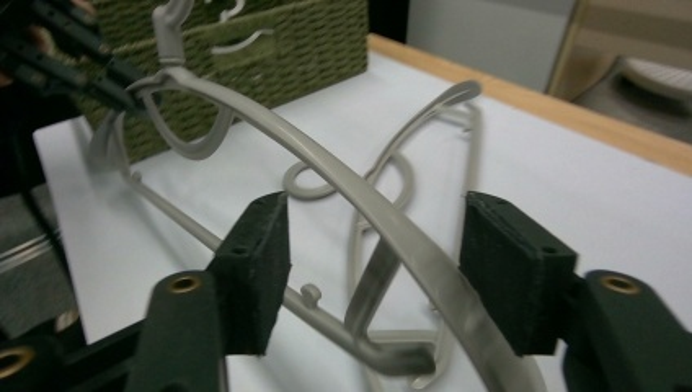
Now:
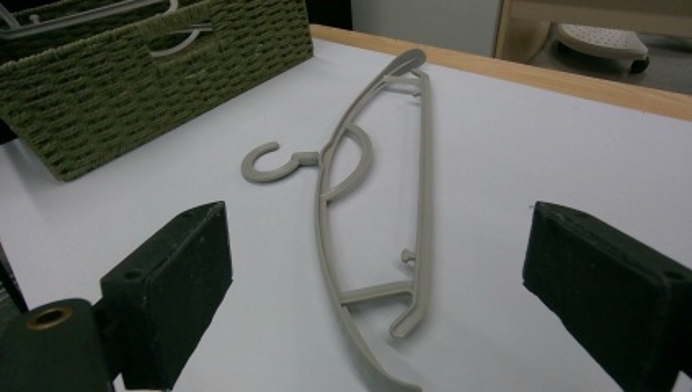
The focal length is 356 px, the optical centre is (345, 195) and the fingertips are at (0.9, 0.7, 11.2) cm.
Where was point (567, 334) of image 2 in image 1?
out of view
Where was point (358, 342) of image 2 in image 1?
[376, 388]
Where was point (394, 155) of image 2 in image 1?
[435, 191]
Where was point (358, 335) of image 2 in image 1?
[377, 382]
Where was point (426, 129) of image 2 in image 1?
[472, 169]
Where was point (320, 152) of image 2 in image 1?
[363, 177]
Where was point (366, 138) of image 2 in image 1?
[409, 167]
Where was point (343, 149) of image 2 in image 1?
[385, 176]
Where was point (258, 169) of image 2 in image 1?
[299, 184]
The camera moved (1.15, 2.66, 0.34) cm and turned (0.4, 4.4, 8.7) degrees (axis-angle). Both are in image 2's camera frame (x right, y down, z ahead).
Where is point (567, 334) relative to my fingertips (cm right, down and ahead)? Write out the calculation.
In image 1: out of view, so can't triangulate
Estimated depth ≈ 20.5 cm
Right of the camera ≈ 12.9 cm
Down from the camera ≈ 8.1 cm
Offset = (right, down, depth) − fingertips = (12.9, 8.1, 20.5) − (0.9, 0.7, 11.2) = (12.0, 7.4, 9.3) cm
Between the fingers? no
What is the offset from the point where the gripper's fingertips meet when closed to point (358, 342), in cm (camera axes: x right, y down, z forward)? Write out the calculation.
In image 1: (376, 388)
Lens distortion: small
With the camera's turn undone = (376, 388) rotated by (-0.4, -4.4, -8.7) degrees = (378, 385)
Disparity in y = 385 − 342 = 43 px
Pixels from centre = 385 − 195 = 190 px
Depth = (focal length × move down − pixels from centre × move ahead) ÷ disparity = (356 × 2.66 − 190 × 0.34) ÷ 43 = (946.96 − 64.6) ÷ 43 = 882.36 ÷ 43 = 20.5 cm
Right of the camera = (x − centre x) × depth ÷ focal length = (358 − 345) × 20.5 ÷ 356 = 0.7 cm
Down from the camera = (y − centre y) × depth ÷ focal length = (342 − 195) × 20.5 ÷ 356 = 8.5 cm
Offset = (right, down, depth) − fingertips = (0.7, 8.5, 20.5) − (0.9, 0.7, 11.2) = (-0.2, 7.8, 9.3) cm
Between the fingers? no
